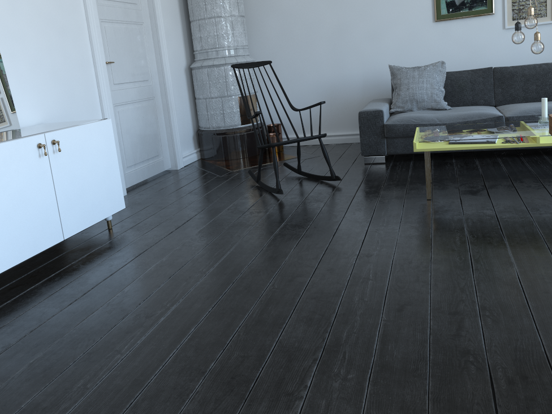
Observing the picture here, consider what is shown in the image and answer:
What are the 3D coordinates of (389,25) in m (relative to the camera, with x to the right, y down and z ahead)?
(1.20, -1.91, 5.08)

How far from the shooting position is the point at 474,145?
9.90 ft

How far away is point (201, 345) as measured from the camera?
6.13 feet

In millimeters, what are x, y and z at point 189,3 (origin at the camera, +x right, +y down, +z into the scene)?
(-927, -2164, 5104)

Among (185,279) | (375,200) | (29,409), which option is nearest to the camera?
(29,409)

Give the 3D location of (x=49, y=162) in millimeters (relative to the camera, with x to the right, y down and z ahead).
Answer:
(-1247, -247, 2719)

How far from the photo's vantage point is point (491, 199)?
312cm

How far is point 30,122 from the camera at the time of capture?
10.8 ft

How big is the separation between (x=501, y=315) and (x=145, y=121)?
3700 mm

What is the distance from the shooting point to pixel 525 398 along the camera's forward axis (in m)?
1.44

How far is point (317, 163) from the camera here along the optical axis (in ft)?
15.4

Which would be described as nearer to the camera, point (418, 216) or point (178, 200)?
point (418, 216)

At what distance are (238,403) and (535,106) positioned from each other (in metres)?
3.69

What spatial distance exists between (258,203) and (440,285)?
172 cm

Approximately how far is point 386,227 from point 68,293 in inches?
66.8

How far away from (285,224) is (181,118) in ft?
8.57

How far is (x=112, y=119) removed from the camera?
407cm

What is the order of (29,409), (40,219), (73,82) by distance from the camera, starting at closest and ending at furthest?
1. (29,409)
2. (40,219)
3. (73,82)

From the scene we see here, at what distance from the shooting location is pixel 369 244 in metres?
2.62

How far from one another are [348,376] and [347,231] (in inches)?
51.4

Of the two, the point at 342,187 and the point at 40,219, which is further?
the point at 342,187

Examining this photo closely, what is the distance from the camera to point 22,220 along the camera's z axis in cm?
256

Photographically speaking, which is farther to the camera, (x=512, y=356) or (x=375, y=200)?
(x=375, y=200)
